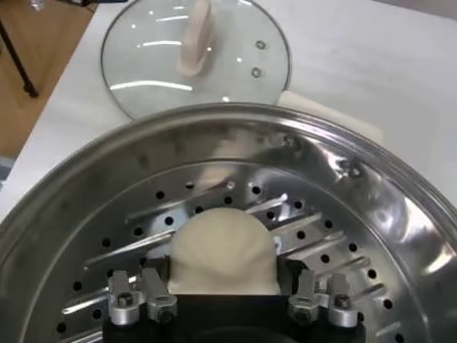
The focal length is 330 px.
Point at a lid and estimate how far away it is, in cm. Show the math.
Position in the image: (242, 74)
Edges: (101, 62), (286, 43)
Span in the image = √((286 − 101)² + (62 − 43)²) = 186 px
Real span ≈ 27.9 cm
Depth = focal length × real span / span in the image = 330 × 27.9 / 186 = 49.5 cm
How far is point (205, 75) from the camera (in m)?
0.472
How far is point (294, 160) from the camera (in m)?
0.245
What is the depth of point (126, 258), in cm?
24.6
